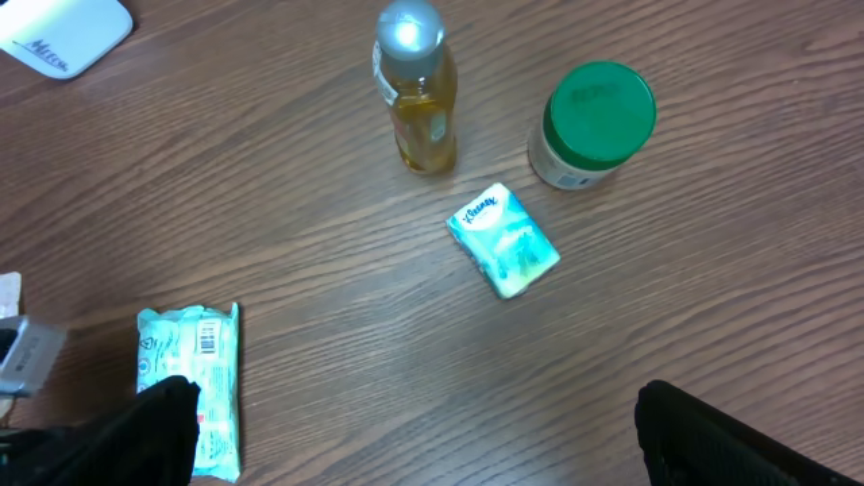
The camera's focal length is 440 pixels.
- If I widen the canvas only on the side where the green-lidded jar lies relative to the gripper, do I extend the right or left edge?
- Right
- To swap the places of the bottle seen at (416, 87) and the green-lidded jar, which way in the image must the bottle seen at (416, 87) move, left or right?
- Right
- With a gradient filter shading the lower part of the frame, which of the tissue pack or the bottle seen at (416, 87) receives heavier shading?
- The tissue pack
